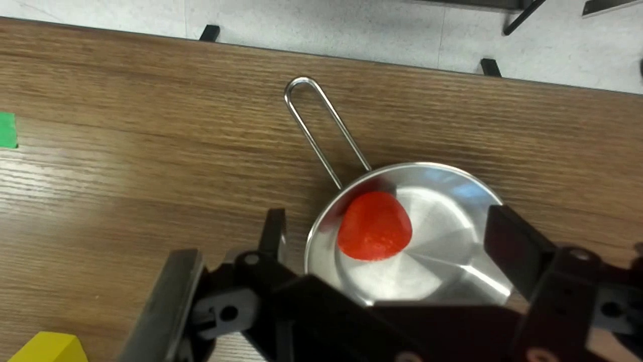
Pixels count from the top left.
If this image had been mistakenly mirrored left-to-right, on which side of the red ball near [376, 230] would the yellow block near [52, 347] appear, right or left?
Right
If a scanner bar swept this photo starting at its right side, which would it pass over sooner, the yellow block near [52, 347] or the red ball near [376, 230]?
The red ball
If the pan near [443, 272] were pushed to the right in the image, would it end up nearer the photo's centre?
No
